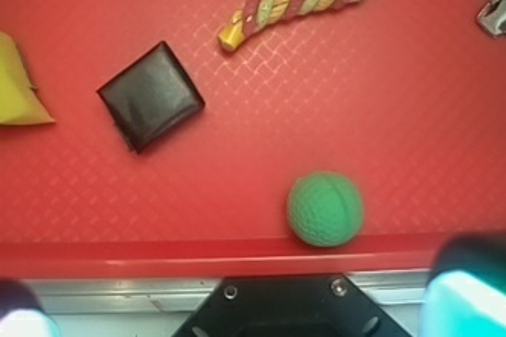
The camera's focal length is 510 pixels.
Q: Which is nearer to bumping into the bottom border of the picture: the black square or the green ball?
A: the green ball
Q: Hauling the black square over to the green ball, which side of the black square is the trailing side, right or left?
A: left
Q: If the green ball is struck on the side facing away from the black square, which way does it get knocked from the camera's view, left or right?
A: left
